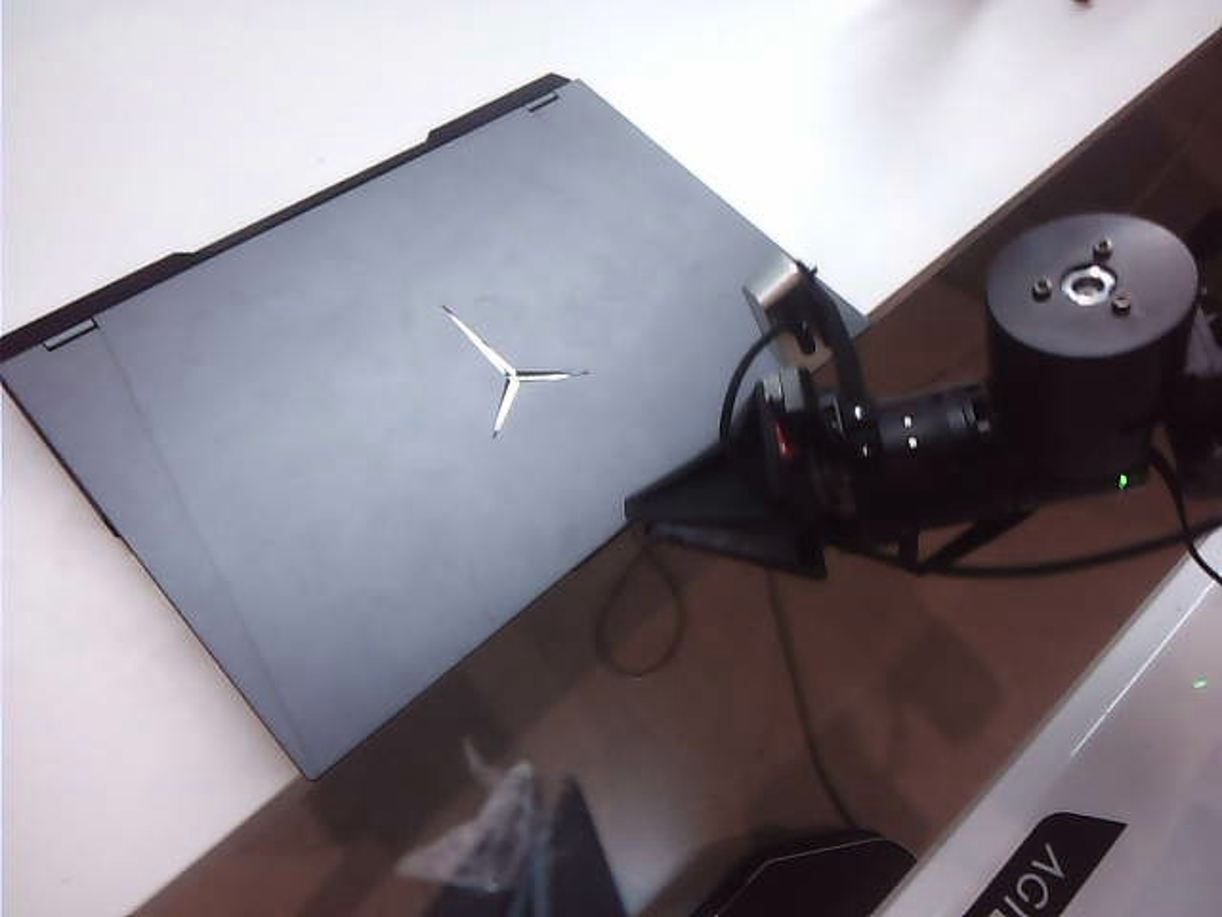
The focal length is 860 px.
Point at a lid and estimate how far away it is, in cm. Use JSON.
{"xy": [384, 440], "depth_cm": 40.8}
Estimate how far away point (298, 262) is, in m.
0.45
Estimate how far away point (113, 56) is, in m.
0.55
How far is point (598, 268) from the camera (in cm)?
48.0
